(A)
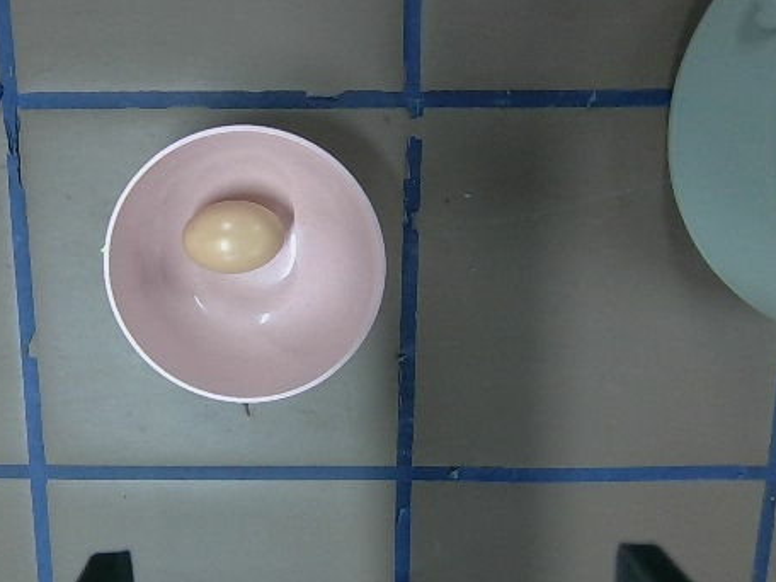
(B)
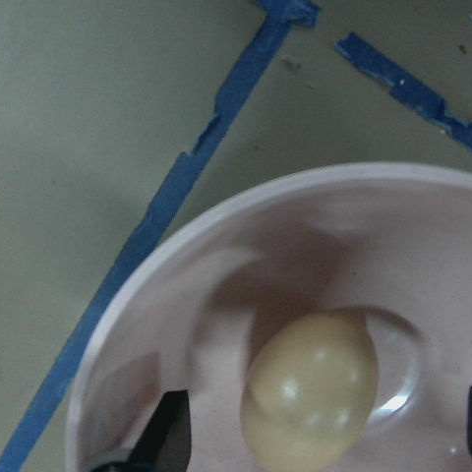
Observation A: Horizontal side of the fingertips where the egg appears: left
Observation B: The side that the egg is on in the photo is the right.
